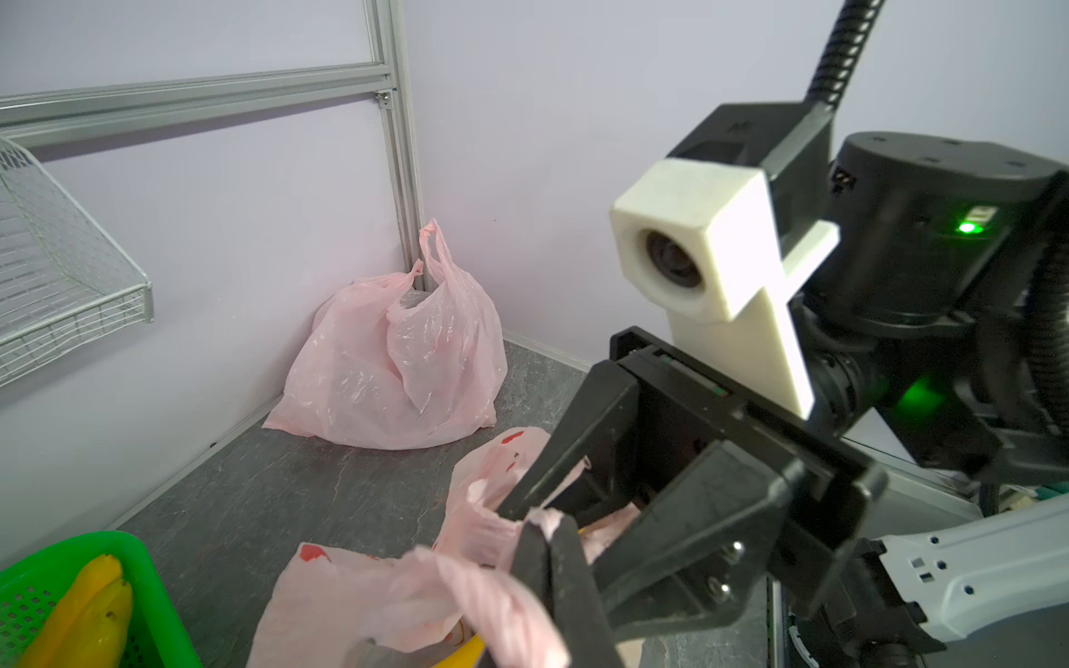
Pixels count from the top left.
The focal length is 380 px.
How distant is the pink bag @ (395, 377) from the yellow banana @ (102, 571)? No need to be exact. Answer: Approximately 12 inches
the pink bag @ (395, 377), width
No need to be exact. Answer: Approximately 13 inches
Please compare the yellow banana @ (102, 571) and the pink bag @ (395, 377) and say which is nearer to the camera. Answer: The yellow banana
